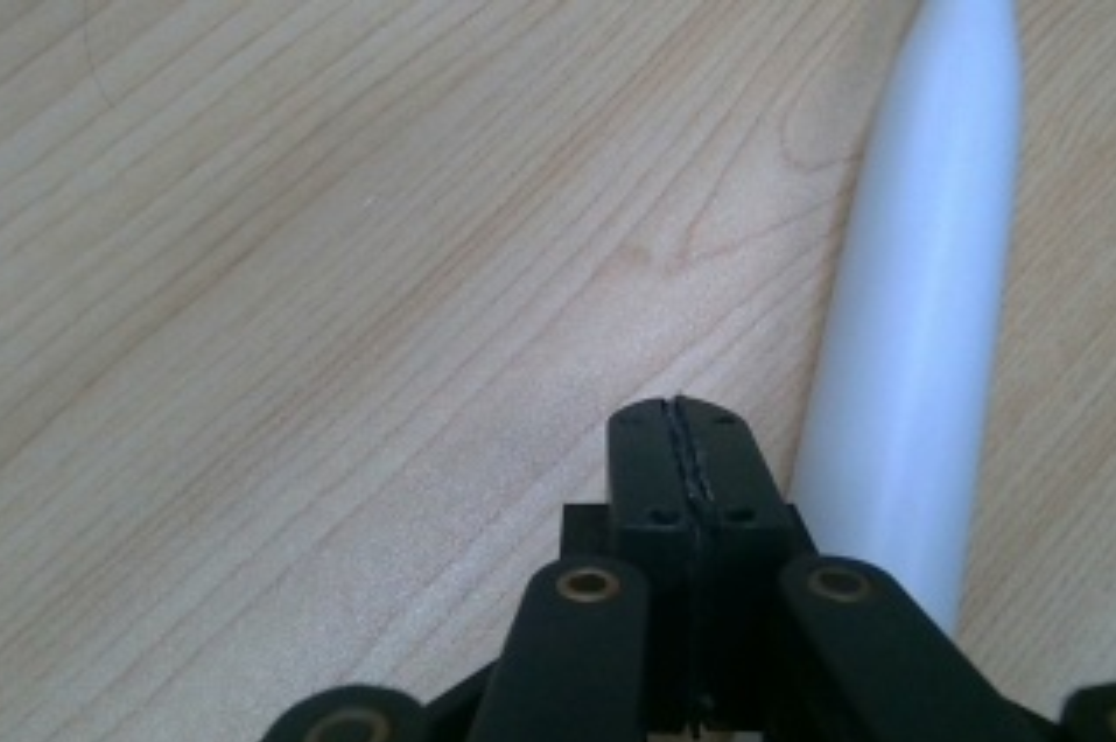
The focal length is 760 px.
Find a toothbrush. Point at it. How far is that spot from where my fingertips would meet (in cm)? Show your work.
Where the fingertips would meet: pixel (656, 470), depth ≈ 11.4 cm
Toothbrush: pixel (897, 400), depth ≈ 11.4 cm
Ahead = object depth - fingertip depth = 11.4 - 11.4 = 0.0 cm
Right of the fingertips ≈ 3.6 cm
Down from the fingertips ≈ -1.0 cm
Total distance = √(ahead² + right² + down²) = √(0.0² + 3.6² + (-1.0)²) = 3.7 cm
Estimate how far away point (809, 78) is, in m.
0.147
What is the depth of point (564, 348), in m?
0.132
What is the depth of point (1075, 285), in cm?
13.4
